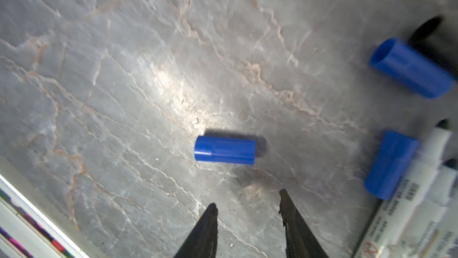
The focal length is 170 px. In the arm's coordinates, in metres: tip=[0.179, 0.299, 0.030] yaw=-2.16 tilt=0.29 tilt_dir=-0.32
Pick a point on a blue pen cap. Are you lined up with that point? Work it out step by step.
Blue pen cap: at (225, 150)
Spot straight below the gripper: (251, 191)
Offset right in the picture ≈ -0.014 m
Offset up in the picture ≈ 0.030 m
Picture right, in the arm's axes = (cos(yaw), sin(yaw)) = (cos(-2.16), sin(-2.16)) = (-0.556, -0.831)
Picture up, in the arm's axes = (-sin(yaw), cos(yaw)) = (0.831, -0.556)
Move = offset right · picture right + offset up · picture up = -0.014 · (-0.556, -0.831) + 0.030 · (0.831, -0.556) = (0.033, -0.005) m
New position = tip + move = (0.179, 0.299) + (0.033, -0.005) = (0.212, 0.294) m
Distance to move = √(0.033² + (-0.005)²) = 0.033 m
Lined up (within 0.02 m)? 0.033 ≥ 0.02, so no
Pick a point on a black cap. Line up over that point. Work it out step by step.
Black cap: at (453, 53)
Spot straight below the gripper: (251, 191)
Offset right in the picture ≈ 0.093 m
Offset up in the picture ≈ 0.078 m
Picture right, in the arm's axes = (cos(yaw), sin(yaw)) = (cos(-2.16), sin(-2.16)) = (-0.556, -0.831)
Picture up, in the arm's axes = (-sin(yaw), cos(yaw)) = (0.831, -0.556)
Move = offset right · picture right + offset up · picture up = 0.093 · (-0.556, -0.831) + 0.078 · (0.831, -0.556) = (0.013, -0.121) m
New position = tip + move = (0.179, 0.299) + (0.013, -0.121) = (0.192, 0.178) m
Distance to move = √(0.013² + (-0.121)²) = 0.122 m
Lined up already (within 0.02 m)? 0.122 ≥ 0.02, so no
